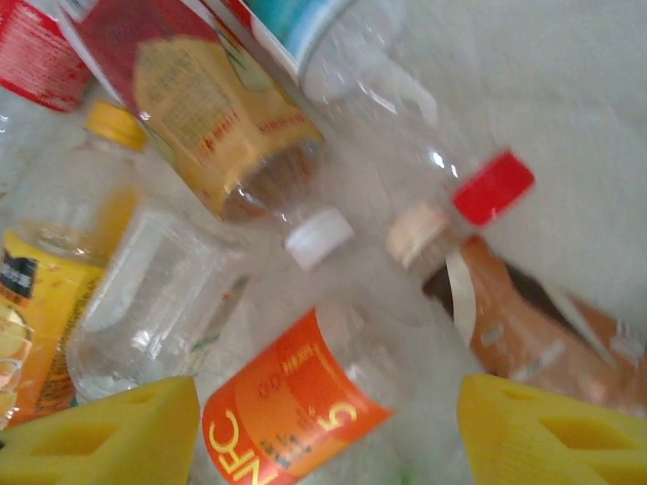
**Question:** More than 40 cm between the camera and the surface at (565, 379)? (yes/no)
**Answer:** No.

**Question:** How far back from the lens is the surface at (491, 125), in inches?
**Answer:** Depth: 8.0 in.

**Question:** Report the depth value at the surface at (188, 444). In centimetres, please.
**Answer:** Approximately 8.7 cm.

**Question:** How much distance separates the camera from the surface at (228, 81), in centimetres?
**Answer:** That's 17.1 cm.

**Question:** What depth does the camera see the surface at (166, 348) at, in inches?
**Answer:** It's about 7.4 in away.

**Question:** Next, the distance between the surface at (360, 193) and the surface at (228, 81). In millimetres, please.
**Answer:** About 87 mm apart.

